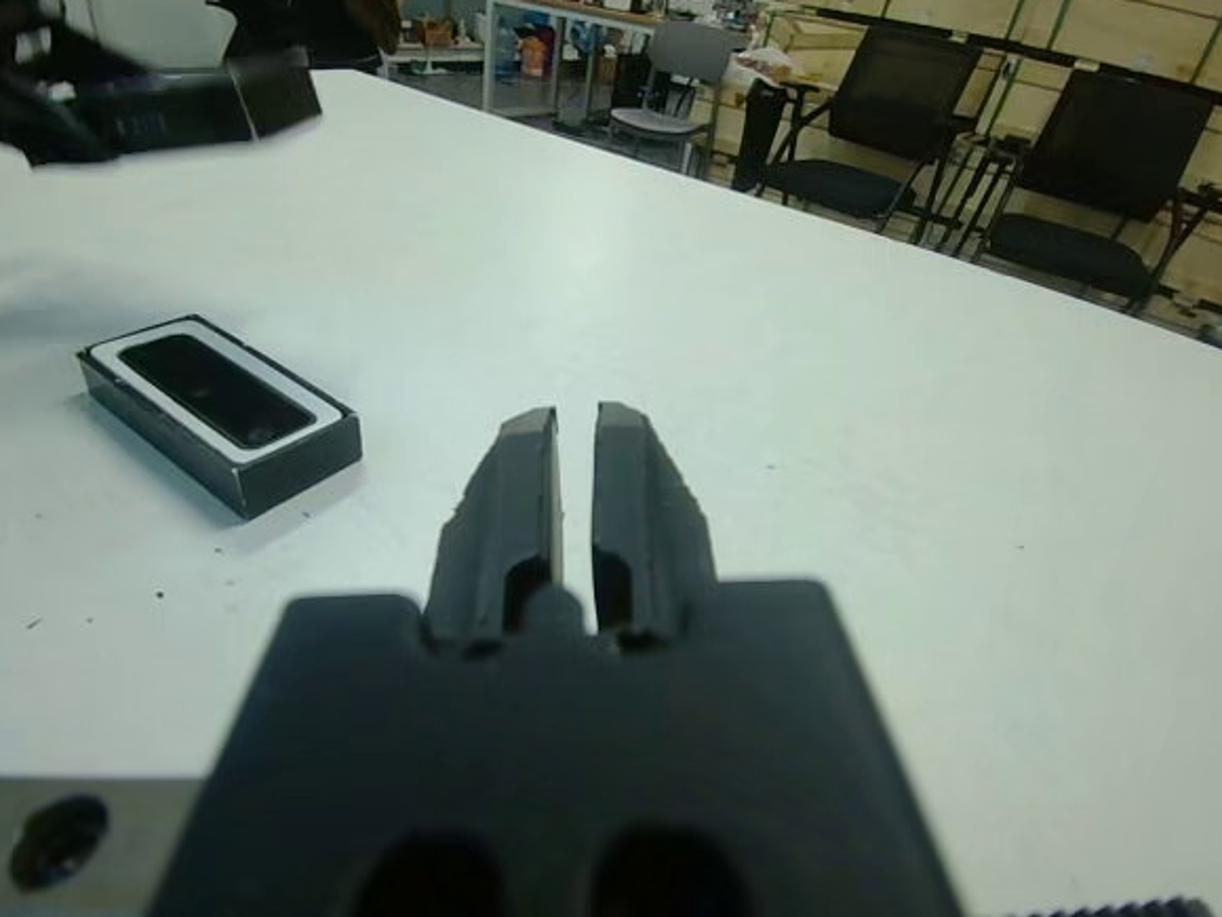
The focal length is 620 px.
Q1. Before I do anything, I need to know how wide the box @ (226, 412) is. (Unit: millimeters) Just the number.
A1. 52

